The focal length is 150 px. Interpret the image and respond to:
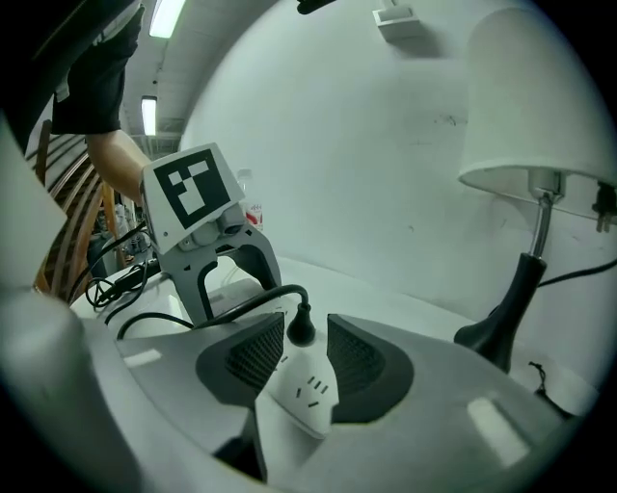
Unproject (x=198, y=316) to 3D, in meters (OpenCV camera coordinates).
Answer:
(-0.108, 0.071, 0.116)

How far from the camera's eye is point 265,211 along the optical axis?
0.456 metres

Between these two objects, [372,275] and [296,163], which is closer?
[372,275]

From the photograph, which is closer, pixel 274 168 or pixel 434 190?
pixel 434 190

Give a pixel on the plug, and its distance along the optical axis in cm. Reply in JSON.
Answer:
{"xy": [302, 333], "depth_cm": 11.9}

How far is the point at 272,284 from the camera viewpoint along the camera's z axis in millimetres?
196

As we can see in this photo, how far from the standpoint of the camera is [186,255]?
11.3cm

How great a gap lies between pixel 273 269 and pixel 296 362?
0.120 meters

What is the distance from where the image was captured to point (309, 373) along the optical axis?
0.096m

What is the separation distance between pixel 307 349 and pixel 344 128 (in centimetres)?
36.0

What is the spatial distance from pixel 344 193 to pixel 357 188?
0.090 ft

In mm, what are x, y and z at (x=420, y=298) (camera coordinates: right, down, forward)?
(206, 98, 217)

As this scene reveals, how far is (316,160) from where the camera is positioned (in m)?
0.299

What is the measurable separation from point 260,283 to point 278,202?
0.269 m

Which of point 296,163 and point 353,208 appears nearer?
point 353,208

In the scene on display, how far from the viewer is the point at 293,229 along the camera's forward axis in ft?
1.277

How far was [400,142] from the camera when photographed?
0.189 m

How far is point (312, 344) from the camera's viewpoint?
12.5 centimetres
